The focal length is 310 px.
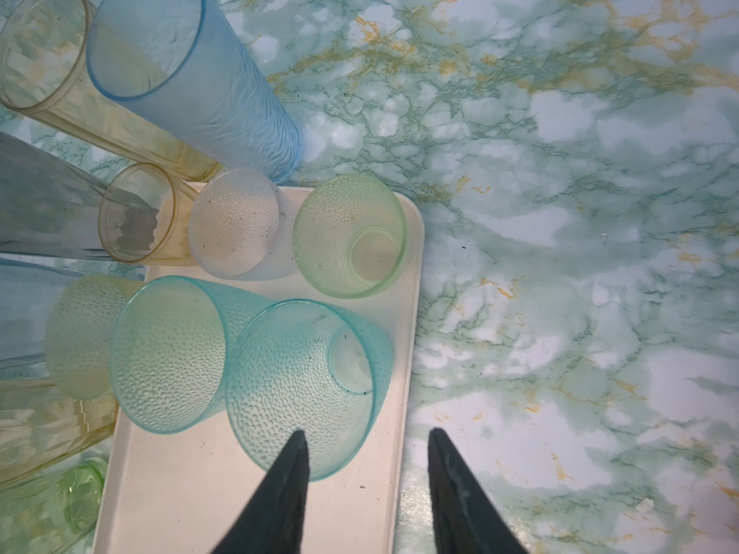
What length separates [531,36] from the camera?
0.849 ft

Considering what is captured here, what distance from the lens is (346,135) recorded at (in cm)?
28.8

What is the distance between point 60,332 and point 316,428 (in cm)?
19.8

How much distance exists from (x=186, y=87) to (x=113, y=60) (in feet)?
0.230

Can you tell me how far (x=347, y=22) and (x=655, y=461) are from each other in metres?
0.421

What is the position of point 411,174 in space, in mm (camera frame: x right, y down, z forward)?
(37, -84, 270)

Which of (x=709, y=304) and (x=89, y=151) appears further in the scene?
(x=89, y=151)

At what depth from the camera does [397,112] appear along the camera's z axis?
0.916ft

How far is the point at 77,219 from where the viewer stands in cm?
24.4

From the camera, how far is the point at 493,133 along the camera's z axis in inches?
10.14

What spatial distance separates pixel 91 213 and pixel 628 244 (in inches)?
16.49

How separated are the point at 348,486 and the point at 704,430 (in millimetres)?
247

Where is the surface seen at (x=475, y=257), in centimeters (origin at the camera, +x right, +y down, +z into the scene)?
(8.5, -1.5, 25.0)

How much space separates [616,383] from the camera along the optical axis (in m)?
0.220

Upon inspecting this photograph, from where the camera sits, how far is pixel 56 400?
10.52 inches

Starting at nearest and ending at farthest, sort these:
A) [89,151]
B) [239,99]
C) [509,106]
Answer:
[239,99] < [509,106] < [89,151]

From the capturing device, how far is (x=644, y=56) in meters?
0.238

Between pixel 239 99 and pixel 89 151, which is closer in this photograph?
pixel 239 99

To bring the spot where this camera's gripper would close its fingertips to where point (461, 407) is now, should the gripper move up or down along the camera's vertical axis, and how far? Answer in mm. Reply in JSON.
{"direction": "down", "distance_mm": 46}

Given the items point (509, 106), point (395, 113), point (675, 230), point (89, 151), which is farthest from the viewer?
point (89, 151)

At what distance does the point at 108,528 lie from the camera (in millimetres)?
296

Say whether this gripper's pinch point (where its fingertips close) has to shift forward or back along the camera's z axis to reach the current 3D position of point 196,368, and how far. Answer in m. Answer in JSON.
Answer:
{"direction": "forward", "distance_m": 0.069}

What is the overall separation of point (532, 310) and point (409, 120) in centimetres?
18.2

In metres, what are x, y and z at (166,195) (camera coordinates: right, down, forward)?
(-0.160, -0.061, 0.241)

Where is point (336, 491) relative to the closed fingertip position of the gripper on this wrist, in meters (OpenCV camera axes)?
(-0.024, 0.113, 0.157)

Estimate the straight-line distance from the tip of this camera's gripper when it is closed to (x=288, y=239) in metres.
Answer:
0.140

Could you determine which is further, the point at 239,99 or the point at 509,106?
the point at 509,106
